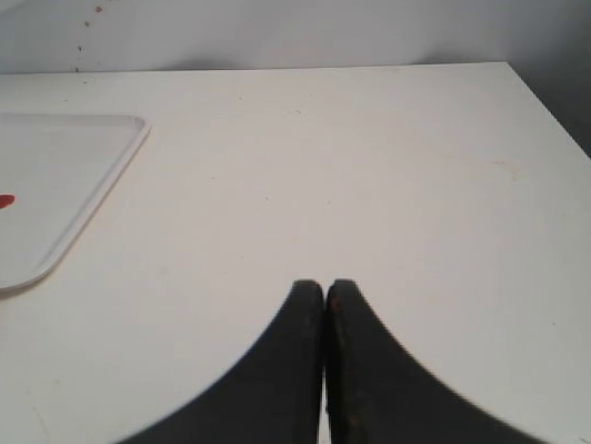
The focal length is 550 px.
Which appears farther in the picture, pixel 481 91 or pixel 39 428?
pixel 481 91

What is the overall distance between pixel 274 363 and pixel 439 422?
0.027 m

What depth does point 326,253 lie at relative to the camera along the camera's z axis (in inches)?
16.06

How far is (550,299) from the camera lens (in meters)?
0.361

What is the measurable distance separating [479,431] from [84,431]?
0.942ft

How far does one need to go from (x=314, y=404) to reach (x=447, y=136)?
0.510m

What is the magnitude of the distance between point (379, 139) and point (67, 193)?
0.967ft

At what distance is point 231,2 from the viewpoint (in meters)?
0.669

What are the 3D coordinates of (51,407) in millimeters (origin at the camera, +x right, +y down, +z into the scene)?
(-133, 101, 314)

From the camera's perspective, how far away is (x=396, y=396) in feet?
0.235

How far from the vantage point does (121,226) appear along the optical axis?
1.459 ft

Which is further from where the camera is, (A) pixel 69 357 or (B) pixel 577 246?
(B) pixel 577 246

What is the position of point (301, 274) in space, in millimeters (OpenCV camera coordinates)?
(4, 37, 390)

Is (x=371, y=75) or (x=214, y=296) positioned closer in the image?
(x=214, y=296)

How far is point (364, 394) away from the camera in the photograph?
73mm

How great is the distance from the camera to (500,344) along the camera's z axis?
33.4 cm

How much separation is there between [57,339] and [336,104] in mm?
389

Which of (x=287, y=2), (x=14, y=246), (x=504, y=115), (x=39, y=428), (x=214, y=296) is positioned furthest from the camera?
(x=287, y=2)

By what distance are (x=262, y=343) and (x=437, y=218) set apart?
367mm

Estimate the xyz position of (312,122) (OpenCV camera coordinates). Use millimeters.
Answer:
(18, -106, 582)

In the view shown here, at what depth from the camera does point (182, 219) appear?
450mm

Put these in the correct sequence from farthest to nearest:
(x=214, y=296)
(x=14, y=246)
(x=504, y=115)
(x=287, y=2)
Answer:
(x=287, y=2) → (x=504, y=115) → (x=14, y=246) → (x=214, y=296)

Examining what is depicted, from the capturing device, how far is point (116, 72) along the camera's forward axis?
2.355 ft
